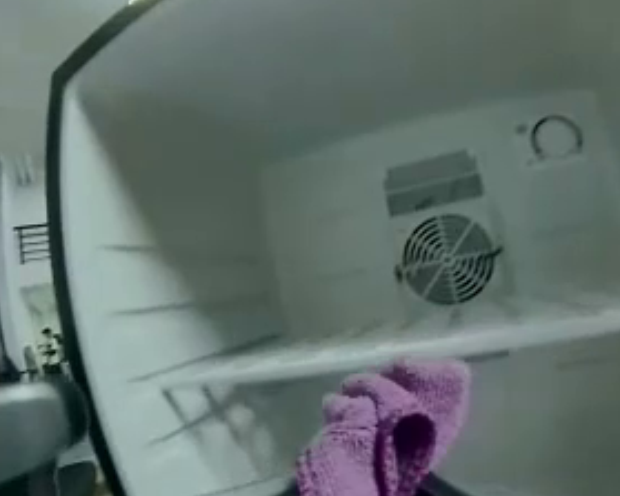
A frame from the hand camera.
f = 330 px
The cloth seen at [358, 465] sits 0.075 meters from the camera.
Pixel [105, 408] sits 0.165 meters from the camera.
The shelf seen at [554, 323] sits 0.109 meters from the camera.
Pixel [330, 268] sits 0.331 meters from the camera.
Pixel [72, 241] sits 0.179 meters from the camera.
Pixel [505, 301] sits 0.250 meters from the camera.
